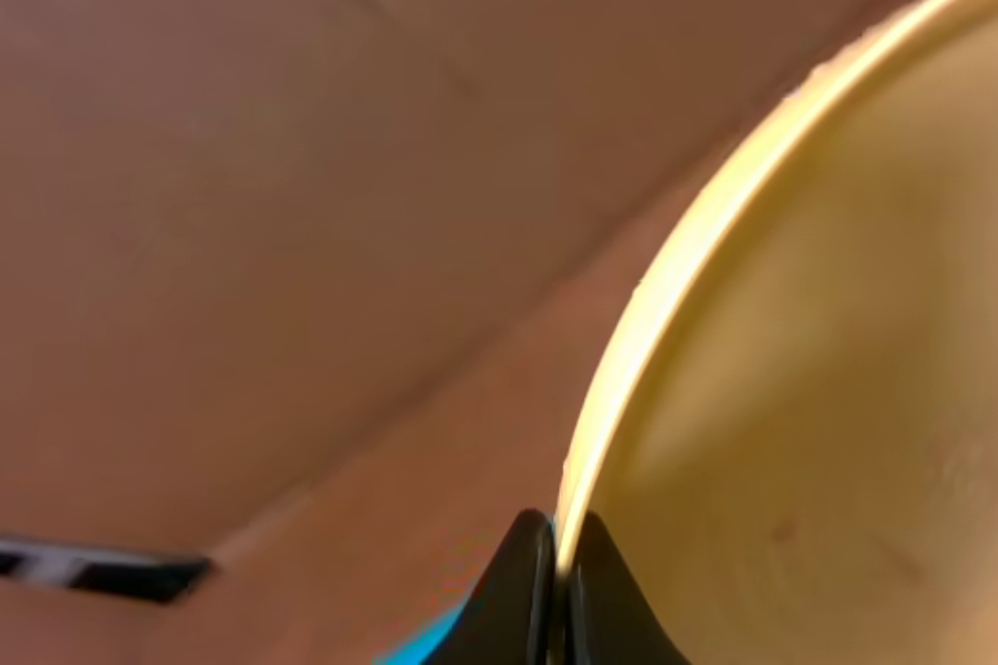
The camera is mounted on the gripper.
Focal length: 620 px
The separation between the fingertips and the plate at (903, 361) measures 6.7 cm.
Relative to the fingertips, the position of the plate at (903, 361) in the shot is higher.
